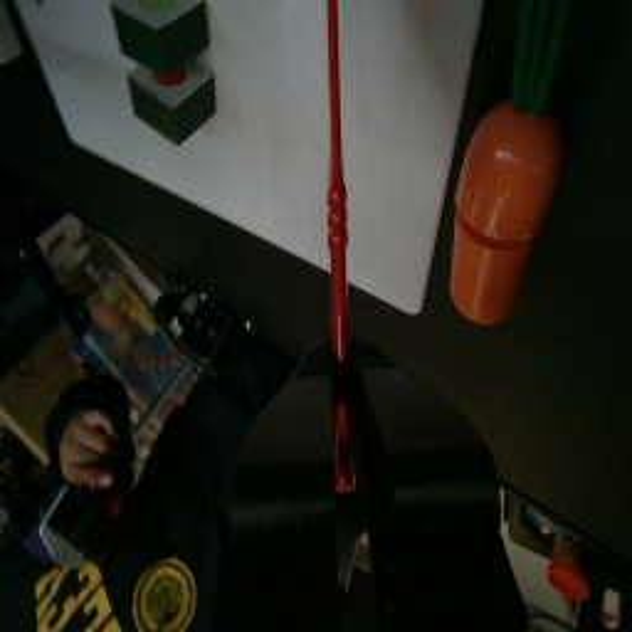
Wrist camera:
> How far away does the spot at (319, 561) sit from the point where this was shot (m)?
0.070
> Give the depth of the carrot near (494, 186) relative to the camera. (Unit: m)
0.160
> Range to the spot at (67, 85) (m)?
0.339
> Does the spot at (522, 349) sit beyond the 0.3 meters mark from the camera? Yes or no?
No.
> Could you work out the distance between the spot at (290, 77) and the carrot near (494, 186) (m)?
0.118
